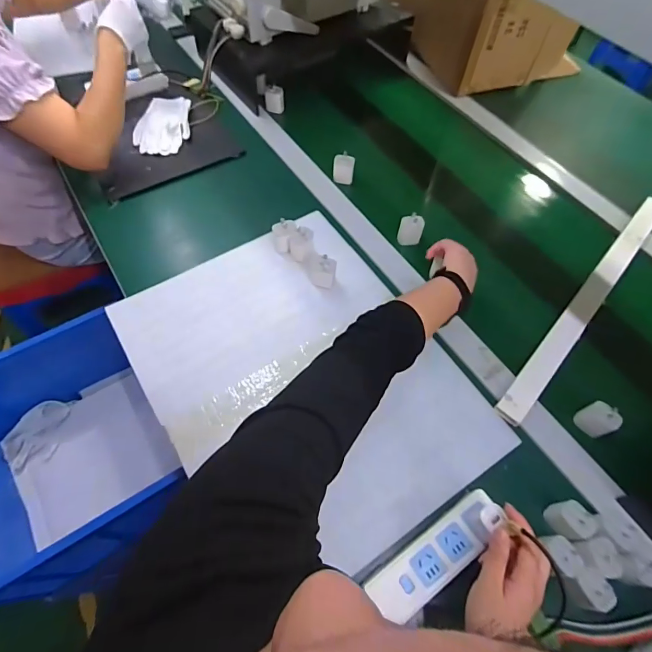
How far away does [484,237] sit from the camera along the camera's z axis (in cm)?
84.9

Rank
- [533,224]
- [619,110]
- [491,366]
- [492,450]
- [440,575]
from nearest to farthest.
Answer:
[440,575]
[492,450]
[491,366]
[533,224]
[619,110]

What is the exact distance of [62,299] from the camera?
1.043 meters

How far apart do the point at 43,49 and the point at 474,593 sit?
1.492m

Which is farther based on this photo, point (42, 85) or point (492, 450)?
point (42, 85)

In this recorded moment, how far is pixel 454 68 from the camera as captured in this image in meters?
0.921

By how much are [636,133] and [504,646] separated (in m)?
2.018

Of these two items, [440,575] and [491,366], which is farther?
[491,366]

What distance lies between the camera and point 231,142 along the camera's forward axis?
85.9 cm

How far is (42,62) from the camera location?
3.500 ft

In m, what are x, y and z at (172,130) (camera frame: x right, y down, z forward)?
(-0.323, -0.410, 0.847)

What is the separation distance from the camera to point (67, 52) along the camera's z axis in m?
1.055

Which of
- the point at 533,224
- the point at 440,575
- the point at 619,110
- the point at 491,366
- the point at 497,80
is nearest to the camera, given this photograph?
the point at 440,575

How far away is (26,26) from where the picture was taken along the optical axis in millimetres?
1034

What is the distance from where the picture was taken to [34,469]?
915mm

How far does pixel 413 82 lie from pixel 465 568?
98.2 cm

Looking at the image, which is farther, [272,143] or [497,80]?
[497,80]

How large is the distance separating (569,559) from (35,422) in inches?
40.82

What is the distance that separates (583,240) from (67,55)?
1321 millimetres

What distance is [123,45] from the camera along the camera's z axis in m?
0.764

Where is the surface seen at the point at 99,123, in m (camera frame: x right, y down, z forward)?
(-0.411, -0.367, 0.730)

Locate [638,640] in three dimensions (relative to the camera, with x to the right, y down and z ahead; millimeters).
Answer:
(349, 352, 451)

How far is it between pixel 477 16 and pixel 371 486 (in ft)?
3.042
